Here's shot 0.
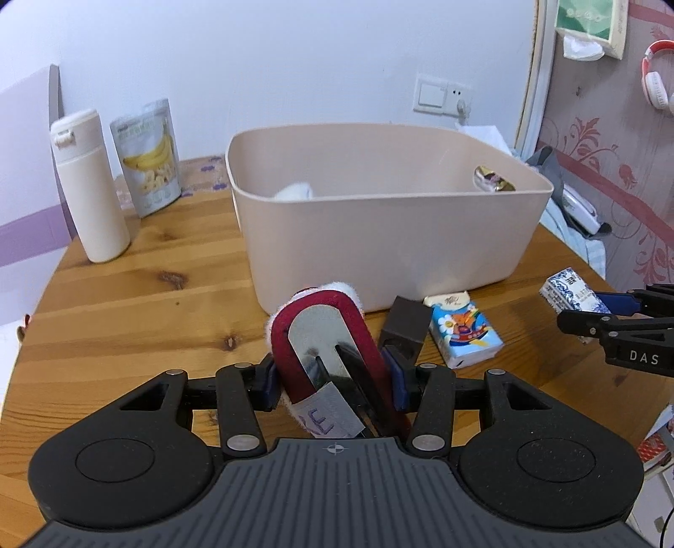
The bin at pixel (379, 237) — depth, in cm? 20.2 cm
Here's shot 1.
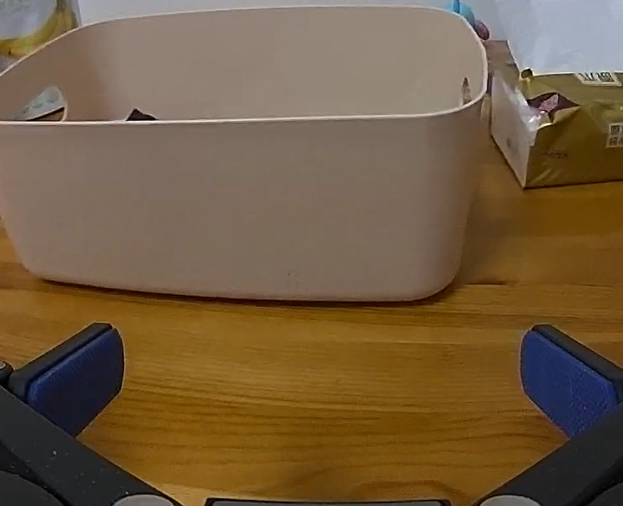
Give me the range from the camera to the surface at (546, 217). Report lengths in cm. 40.6 cm
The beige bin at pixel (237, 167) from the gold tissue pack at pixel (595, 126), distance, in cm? 26.9 cm
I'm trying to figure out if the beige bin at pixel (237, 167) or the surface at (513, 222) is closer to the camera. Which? the beige bin at pixel (237, 167)
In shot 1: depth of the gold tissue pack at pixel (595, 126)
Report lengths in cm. 40.3 cm
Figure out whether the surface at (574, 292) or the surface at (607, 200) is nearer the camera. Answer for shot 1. the surface at (574, 292)
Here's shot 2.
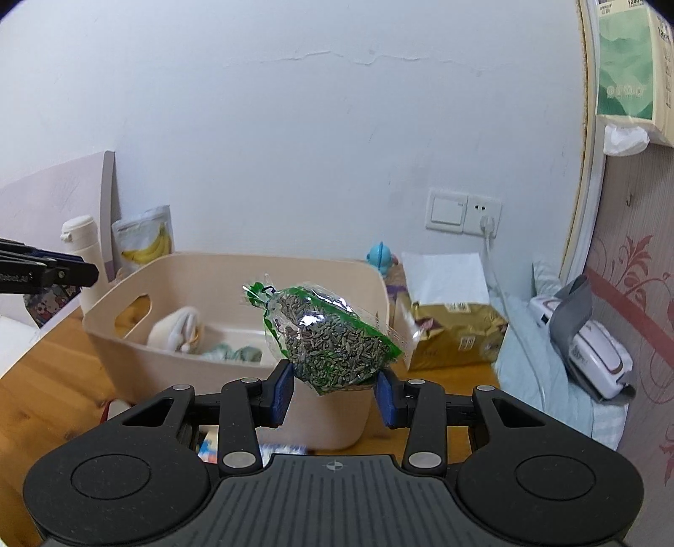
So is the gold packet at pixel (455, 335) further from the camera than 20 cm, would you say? yes
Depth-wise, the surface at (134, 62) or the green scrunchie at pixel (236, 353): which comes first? the green scrunchie at pixel (236, 353)
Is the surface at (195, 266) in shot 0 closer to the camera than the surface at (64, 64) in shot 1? yes
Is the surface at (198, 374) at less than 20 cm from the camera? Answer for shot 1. no
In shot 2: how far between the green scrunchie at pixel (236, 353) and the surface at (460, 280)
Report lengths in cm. 31.6 cm
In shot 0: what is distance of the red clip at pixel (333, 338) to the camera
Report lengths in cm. 11.7 cm
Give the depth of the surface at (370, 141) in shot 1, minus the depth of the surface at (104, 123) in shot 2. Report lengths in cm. -31.3 cm
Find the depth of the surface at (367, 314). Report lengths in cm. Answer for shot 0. 27.2 cm
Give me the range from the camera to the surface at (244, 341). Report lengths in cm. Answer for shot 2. 41.9 cm
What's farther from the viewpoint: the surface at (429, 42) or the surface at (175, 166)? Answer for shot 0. the surface at (429, 42)
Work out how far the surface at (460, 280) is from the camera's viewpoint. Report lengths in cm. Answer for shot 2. 42.1 cm
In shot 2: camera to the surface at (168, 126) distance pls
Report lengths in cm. 59.5 cm
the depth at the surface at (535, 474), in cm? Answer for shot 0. 4.4 cm
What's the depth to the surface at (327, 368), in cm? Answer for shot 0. 11.7 cm
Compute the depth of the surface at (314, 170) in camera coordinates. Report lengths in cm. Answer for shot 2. 63.4 cm
